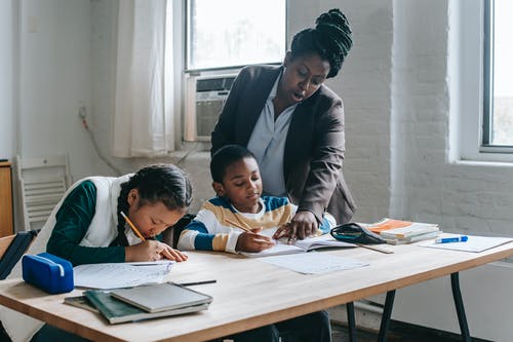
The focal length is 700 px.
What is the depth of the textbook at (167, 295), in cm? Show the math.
Edges: (110, 291), (212, 300)
True size parallel to the image plane: about 20.8 cm
Size in the image = sqrt((212 - 110)^2 + (300 - 291)^2) = 102 px
Distance = focal length * true size / size in the image = 700 * 20.8 / 102 = 142.7 cm
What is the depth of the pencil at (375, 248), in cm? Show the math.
Edges: (356, 244), (393, 253)
True size parallel to the image plane: about 11.9 cm
Size in the image = sqrt((393 - 356)^2 + (253 - 244)^2) = 38 px
Distance = focal length * true size / size in the image = 700 * 11.9 / 38 = 219.2 cm
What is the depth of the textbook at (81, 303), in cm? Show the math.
Edges: (63, 301), (99, 312)
True size parallel to the image plane: about 7.6 cm
Size in the image = sqrt((99 - 63)^2 + (312 - 301)^2) = 38 px
Distance = focal length * true size / size in the image = 700 * 7.6 / 38 = 140.0 cm
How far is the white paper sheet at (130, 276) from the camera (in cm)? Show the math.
Edges: (73, 278), (169, 272)
True size parallel to the image plane: about 23.5 cm
Size in the image = sqrt((169 - 73)^2 + (278 - 272)^2) = 96 px
Distance = focal length * true size / size in the image = 700 * 23.5 / 96 = 171.4 cm
